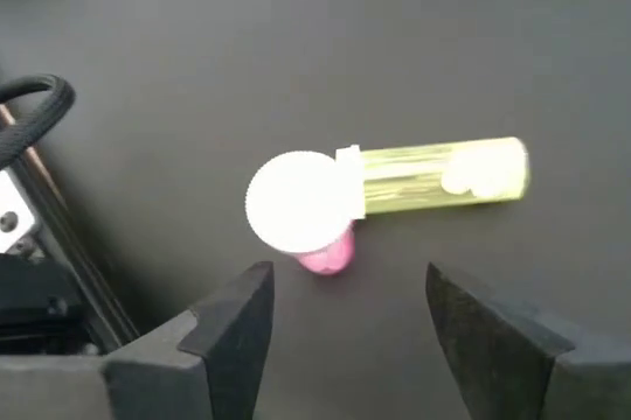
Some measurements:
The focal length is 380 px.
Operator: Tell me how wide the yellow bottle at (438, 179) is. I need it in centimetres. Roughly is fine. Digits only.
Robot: 2
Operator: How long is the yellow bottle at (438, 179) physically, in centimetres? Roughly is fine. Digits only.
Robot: 6
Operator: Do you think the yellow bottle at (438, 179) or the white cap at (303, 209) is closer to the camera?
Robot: white cap
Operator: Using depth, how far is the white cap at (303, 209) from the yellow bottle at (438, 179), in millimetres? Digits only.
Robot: 66
